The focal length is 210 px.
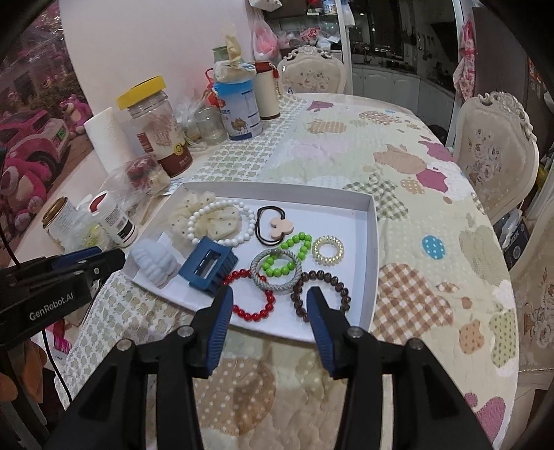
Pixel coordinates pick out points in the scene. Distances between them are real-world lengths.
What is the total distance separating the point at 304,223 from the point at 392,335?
0.625ft

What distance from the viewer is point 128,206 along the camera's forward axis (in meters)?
0.38

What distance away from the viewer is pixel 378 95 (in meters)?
2.25

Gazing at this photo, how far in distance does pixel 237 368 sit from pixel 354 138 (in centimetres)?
51.8

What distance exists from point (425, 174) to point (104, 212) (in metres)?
0.61

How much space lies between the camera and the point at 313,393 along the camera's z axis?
162 millimetres

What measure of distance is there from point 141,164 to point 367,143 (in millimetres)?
509

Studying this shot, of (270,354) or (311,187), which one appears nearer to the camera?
(270,354)

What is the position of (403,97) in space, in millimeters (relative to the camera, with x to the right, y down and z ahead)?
(1989, -2028, 2092)

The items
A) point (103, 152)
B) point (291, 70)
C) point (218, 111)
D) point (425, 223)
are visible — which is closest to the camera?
point (425, 223)

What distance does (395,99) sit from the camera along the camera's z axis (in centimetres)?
217.4

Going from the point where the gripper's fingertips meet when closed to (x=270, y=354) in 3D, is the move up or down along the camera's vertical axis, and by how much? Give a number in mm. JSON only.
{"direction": "down", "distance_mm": 86}

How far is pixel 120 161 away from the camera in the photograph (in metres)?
0.39

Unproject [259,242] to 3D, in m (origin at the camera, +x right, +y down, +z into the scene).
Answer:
(-0.011, 0.008, 0.291)

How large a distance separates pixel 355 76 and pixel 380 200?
3.08 metres

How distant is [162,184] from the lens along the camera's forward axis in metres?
0.41

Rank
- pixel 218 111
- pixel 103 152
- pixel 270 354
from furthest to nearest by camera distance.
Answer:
pixel 218 111
pixel 103 152
pixel 270 354

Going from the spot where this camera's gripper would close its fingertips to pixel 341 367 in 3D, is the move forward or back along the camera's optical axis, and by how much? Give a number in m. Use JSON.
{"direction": "back", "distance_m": 0.067}

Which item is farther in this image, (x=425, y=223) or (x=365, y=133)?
(x=365, y=133)

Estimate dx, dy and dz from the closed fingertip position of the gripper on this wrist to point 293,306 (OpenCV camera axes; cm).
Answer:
(2.8, 4.1, 9.6)

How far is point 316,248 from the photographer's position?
261 mm

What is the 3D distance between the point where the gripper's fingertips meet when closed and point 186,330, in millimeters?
63

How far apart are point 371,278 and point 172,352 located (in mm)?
208

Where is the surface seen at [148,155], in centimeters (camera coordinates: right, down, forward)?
(-26.9, -18.3, 40.0)

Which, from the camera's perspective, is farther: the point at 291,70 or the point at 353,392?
the point at 291,70

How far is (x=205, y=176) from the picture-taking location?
1.433ft

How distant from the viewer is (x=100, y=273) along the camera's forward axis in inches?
4.81
